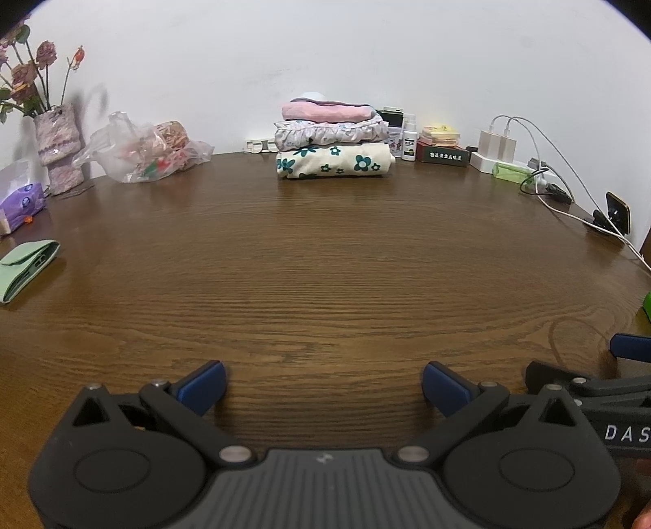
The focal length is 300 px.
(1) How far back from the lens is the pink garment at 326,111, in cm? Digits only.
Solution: 37.0
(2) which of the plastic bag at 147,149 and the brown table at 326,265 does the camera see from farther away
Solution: plastic bag
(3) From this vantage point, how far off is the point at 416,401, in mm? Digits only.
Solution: 143
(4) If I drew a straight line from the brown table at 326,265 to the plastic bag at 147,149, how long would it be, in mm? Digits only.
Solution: 457
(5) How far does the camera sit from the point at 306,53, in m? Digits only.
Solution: 0.481
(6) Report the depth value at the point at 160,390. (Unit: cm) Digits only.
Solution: 8.3
